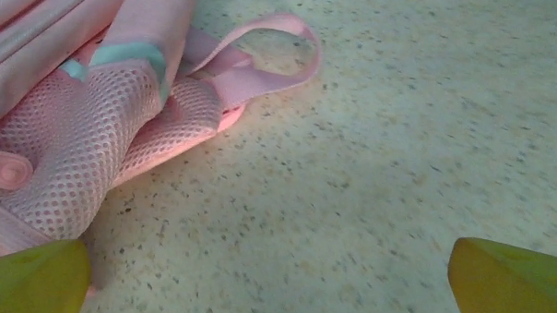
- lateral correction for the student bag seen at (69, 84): left
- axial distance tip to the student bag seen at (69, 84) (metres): 0.10
